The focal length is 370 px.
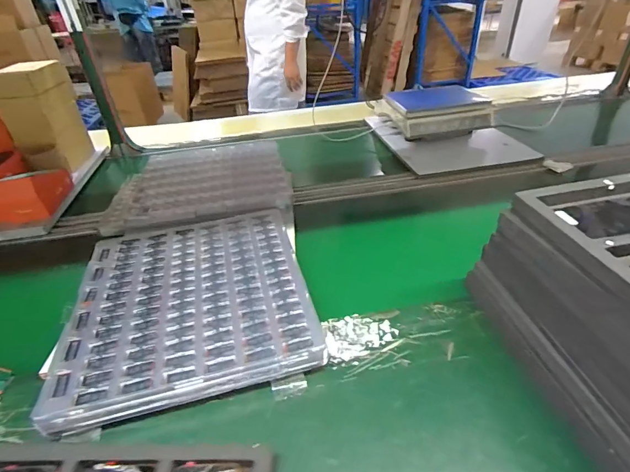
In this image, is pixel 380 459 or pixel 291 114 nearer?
pixel 380 459

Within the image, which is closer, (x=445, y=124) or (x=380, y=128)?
(x=445, y=124)

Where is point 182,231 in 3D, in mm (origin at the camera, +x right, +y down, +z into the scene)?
(-295, -9, 814)

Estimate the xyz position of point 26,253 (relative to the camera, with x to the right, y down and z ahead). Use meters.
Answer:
(-0.916, 0.057, 1.159)

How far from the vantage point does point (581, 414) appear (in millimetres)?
463

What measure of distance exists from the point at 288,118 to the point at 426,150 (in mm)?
1282

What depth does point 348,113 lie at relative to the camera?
5.307ft

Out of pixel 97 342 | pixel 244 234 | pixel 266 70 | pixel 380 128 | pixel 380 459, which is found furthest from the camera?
pixel 266 70

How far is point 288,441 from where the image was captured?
46.3 centimetres

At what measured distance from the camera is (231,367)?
51.8 cm

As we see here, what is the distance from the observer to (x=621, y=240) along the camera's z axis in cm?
43.2

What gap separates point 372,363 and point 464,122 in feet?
3.067

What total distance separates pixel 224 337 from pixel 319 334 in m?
0.149

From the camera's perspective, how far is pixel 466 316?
63.5cm

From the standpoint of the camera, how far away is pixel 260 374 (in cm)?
52.5

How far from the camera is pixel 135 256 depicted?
0.746 meters

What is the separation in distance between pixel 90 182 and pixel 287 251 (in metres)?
0.873

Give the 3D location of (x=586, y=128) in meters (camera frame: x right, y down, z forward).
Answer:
(1.185, -0.471, 1.595)

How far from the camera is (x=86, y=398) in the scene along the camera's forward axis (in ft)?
1.620

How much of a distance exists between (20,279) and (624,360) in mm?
1405

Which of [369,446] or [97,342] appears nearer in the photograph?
[369,446]

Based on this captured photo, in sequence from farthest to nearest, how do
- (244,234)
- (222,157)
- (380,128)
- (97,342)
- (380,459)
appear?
(380,128) → (222,157) → (244,234) → (97,342) → (380,459)

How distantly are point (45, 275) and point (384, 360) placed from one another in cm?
109.8
